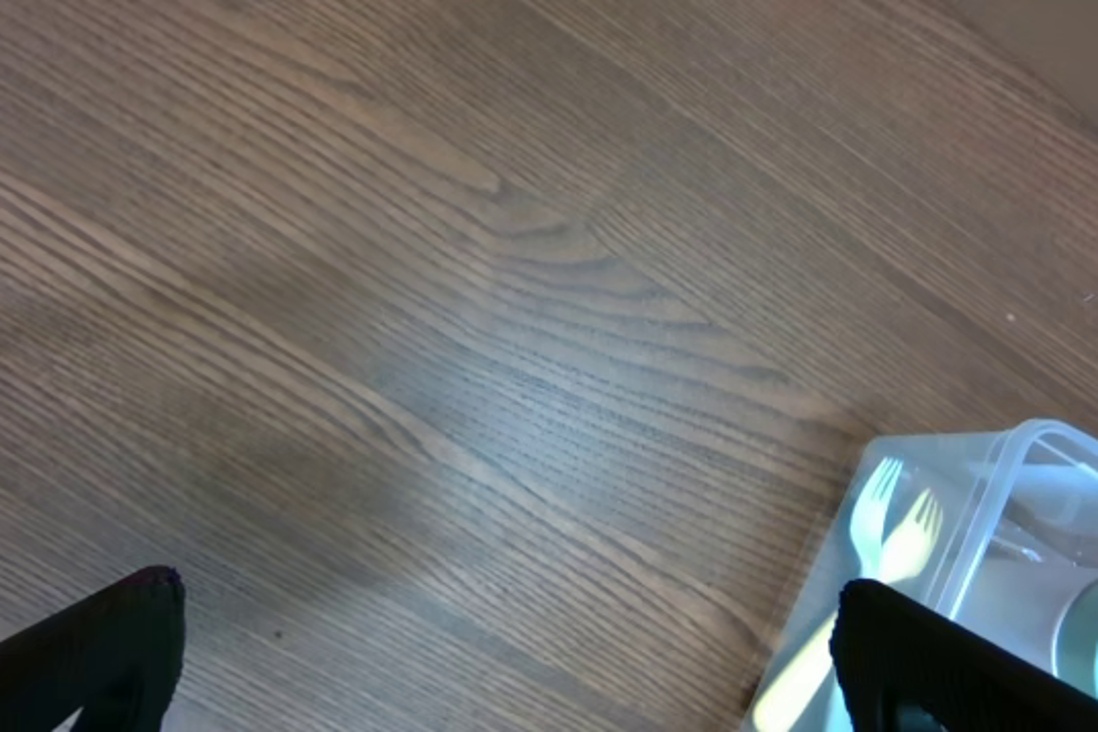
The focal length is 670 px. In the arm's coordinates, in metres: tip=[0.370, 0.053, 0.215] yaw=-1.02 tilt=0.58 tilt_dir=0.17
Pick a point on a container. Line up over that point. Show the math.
Container: pixel (1049, 499)
Where the gripper would land: (399, 474)
Offset right in the picture ≈ 0.329 m
Offset up in the picture ≈ -0.014 m
Picture right, in the arm's axes = (cos(yaw), sin(yaw)) = (cos(-1.02), sin(-1.02)) = (0.523, -0.852)
Picture up, in the arm's axes = (-sin(yaw), cos(yaw)) = (0.852, 0.523)
Move = offset right * picture right + offset up * picture up = 0.329 * (0.523, -0.852) + (-0.014) * (0.852, 0.523) = (0.160, -0.288) m
New position = tip + move = (0.370, 0.053) + (0.160, -0.288) = (0.530, -0.235) m
Length of the move = sqrt(0.160^2 + (-0.288)^2) = 0.329 m
Already lined up (within 0.02 m)? 0.329 >= 0.02, so no
